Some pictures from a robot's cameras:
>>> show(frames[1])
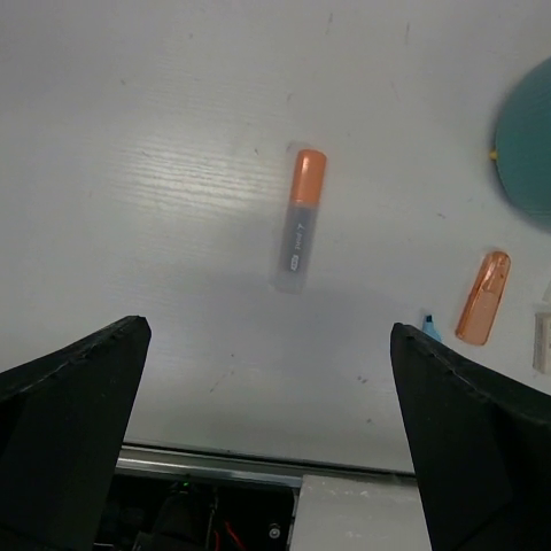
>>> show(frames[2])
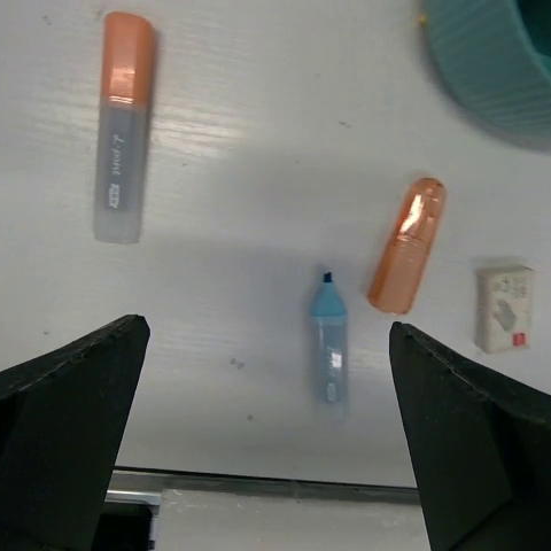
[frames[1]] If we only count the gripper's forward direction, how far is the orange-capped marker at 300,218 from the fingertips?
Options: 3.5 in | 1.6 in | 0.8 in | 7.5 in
7.5 in
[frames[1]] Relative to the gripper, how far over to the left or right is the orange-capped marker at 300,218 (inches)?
0.7 in to the right
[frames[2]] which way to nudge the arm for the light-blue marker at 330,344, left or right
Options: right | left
right
